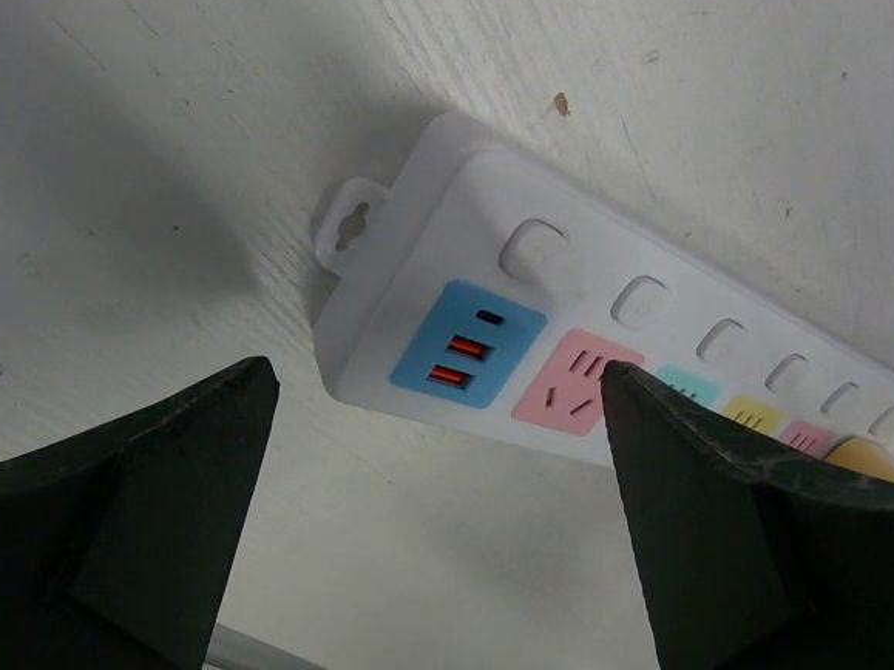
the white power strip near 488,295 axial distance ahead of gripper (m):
0.018
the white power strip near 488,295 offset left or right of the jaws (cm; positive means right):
1.3
